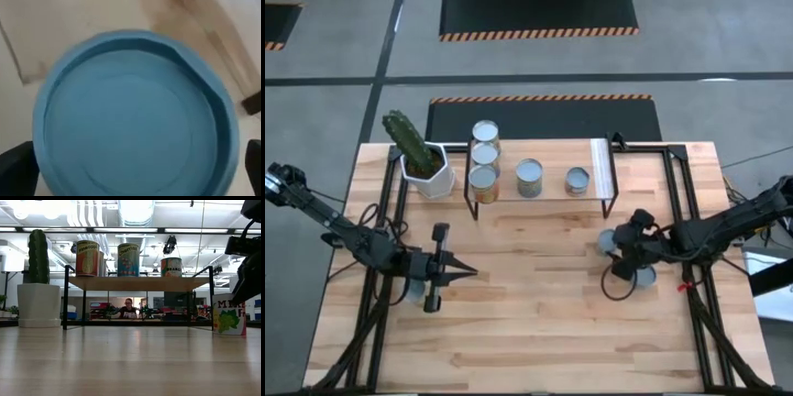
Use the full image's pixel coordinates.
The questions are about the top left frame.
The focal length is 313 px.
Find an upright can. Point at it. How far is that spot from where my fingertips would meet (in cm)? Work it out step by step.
Where the fingertips would meet: pixel (151, 159), depth ~ 10.9 cm
Upright can: pixel (134, 174), depth ~ 9.4 cm
Ahead = object depth - fingertip depth = 9.4 - 10.9 = -1.5 cm
Right of the fingertips ~ -0.7 cm
Down from the fingertips ~ 0.2 cm
Total distance = sqrt(ahead**2 + right**2 + down**2) = sqrt((-1.5)**2 + (-0.7)**2 + 0.2**2) = 1.7 cm
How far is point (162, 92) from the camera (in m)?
0.10
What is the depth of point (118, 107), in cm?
10.2
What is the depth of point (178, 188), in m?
0.10
